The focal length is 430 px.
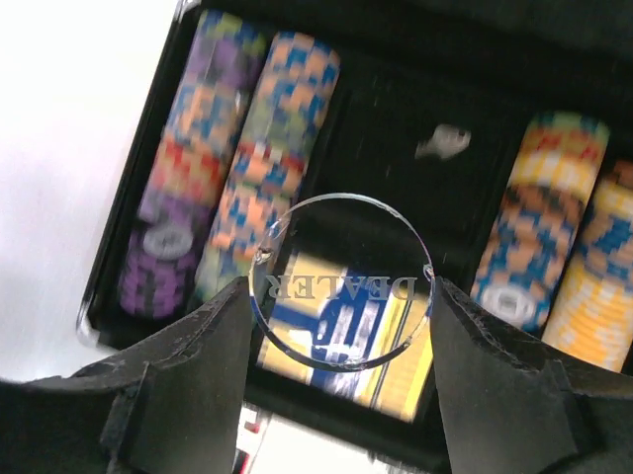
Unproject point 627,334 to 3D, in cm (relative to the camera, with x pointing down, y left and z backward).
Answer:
(4.7, -15.1, -19.5)

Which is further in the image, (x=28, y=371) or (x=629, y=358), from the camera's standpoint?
(x=28, y=371)

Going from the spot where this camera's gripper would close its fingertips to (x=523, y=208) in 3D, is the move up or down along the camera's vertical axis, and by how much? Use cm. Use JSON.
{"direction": "up", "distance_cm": 3.1}

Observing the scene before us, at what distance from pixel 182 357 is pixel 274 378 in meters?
0.16

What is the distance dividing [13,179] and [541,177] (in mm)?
329

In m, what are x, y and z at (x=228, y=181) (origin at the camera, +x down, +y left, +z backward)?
(-0.030, 0.046, -0.230)

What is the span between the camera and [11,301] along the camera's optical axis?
11.86 inches

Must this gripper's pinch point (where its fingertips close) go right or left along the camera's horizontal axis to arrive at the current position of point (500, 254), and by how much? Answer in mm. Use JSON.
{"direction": "right", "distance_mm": 83}

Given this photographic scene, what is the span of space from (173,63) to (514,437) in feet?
0.80

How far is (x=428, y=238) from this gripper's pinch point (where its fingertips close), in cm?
10.5

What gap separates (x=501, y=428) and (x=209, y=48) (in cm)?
22.0

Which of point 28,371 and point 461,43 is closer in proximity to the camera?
point 461,43

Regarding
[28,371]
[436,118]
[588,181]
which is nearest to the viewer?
[588,181]

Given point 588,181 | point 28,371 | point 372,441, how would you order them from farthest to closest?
1. point 28,371
2. point 372,441
3. point 588,181

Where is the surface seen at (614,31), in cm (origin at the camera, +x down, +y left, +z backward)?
(-9.5, -13.8, -18.5)

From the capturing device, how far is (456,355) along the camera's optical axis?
0.365 ft

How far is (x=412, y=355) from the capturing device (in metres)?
0.23

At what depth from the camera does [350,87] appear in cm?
24.1

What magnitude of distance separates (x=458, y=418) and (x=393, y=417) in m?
0.13

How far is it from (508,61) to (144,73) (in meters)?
0.22

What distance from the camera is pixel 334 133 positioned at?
0.24 meters

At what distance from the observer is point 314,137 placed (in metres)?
0.23

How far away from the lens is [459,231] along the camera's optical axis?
0.24 metres

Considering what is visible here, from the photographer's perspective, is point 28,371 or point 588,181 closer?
point 588,181

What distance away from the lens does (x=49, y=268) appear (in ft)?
0.97

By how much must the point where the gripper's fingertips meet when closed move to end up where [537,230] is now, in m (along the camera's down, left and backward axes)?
(-0.020, -0.097, -0.048)

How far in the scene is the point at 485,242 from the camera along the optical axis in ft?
0.73
